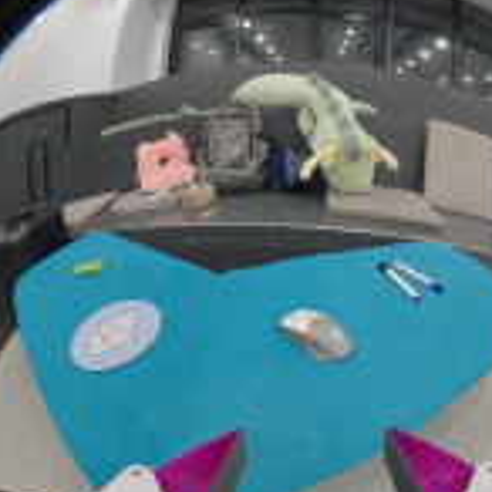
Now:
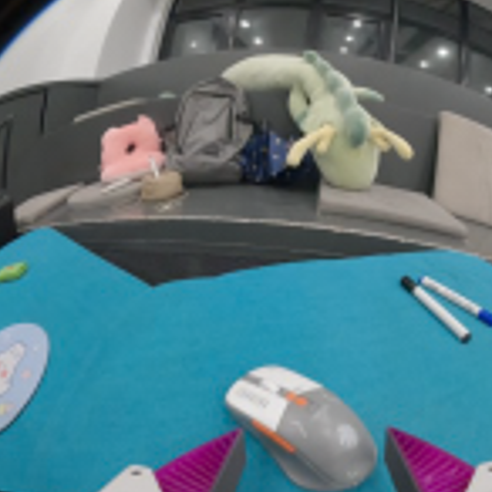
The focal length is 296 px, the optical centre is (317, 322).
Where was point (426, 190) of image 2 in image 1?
[416, 187]
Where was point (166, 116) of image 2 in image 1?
[194, 134]
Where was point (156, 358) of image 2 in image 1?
[237, 311]
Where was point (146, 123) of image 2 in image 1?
[175, 139]
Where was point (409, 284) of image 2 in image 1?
[383, 267]
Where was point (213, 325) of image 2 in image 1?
[266, 294]
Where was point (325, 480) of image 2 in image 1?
[327, 354]
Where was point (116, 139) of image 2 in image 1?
[149, 154]
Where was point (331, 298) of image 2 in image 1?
[333, 277]
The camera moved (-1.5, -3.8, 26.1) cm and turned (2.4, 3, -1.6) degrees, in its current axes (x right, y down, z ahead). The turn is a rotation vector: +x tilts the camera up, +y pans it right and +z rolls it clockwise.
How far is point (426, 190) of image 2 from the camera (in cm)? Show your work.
Match in image 1: (416, 187)
Lens distortion: too large to triangulate
Estimated depth ~ 113.7 cm
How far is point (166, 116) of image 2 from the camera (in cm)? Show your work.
Match in image 1: (194, 134)
Lens distortion: too large to triangulate
Estimated depth ~ 90.1 cm
